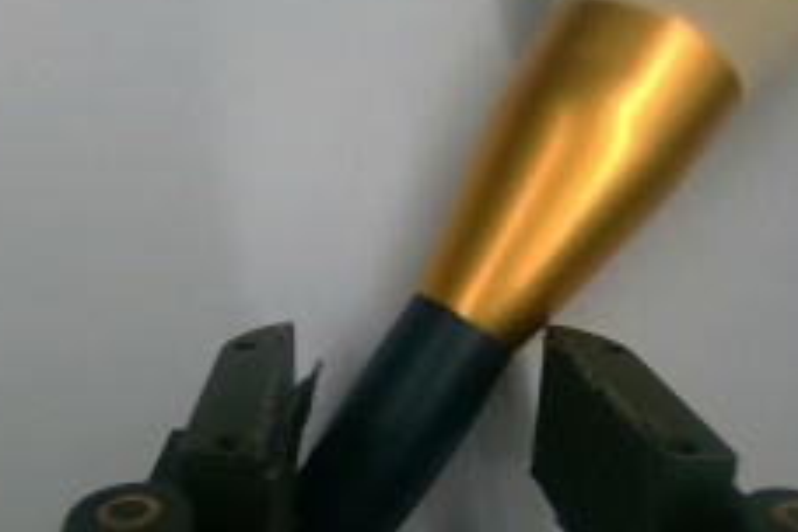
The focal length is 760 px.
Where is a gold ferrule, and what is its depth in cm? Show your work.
Location: (624, 92)
Edge pixels: (459, 312), (674, 18)
Size in the image = √((674 - 459)² + (312 - 18)²) = 364 px
True size ≈ 4.1 cm
Depth = focal length × true size / size in the image = 760 × 4.1 / 364 = 8.6 cm
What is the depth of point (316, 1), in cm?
12.8
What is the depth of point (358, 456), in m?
0.09
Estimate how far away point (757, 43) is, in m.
0.09
